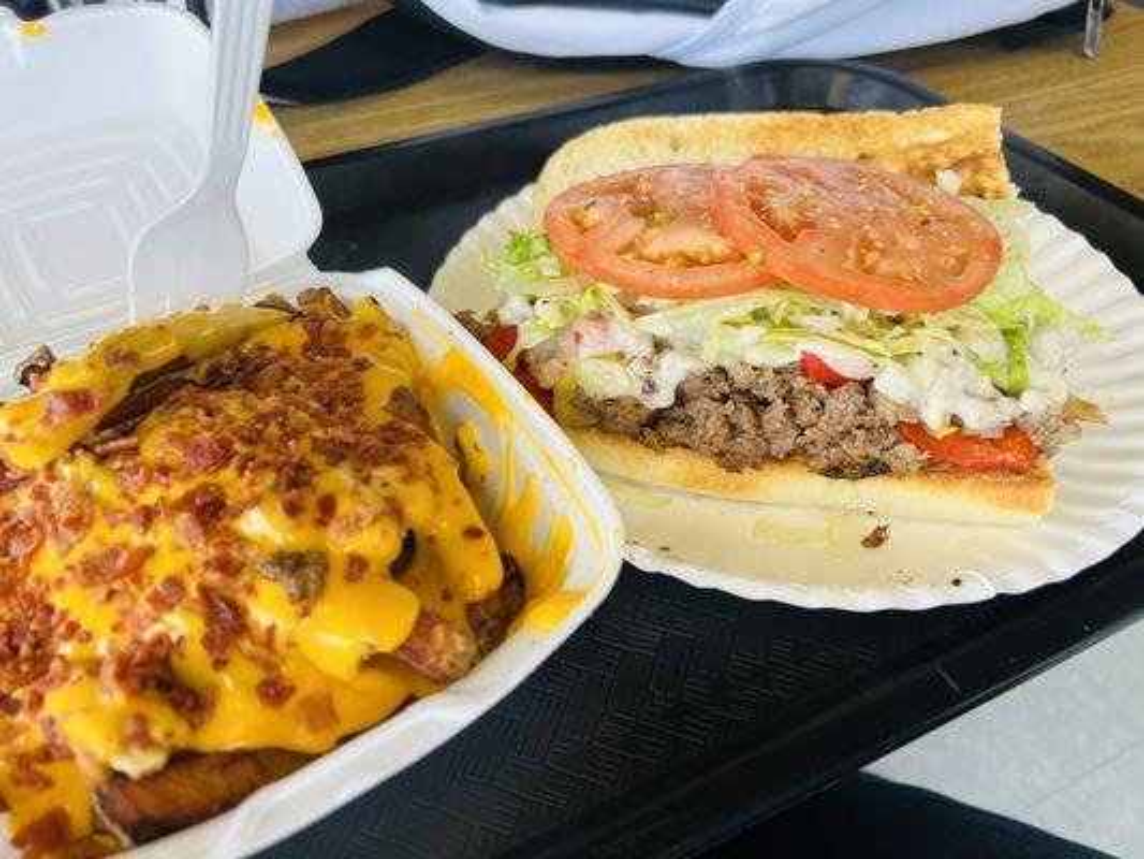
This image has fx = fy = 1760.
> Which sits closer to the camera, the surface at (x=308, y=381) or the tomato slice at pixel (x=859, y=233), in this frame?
the surface at (x=308, y=381)
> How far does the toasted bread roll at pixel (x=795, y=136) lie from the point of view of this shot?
~0.531 meters
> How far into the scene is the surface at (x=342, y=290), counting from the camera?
~0.412 meters
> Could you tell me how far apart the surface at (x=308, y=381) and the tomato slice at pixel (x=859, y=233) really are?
~0.162 meters
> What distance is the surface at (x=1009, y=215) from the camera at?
~0.496 meters
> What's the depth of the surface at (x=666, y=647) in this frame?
~0.425 meters
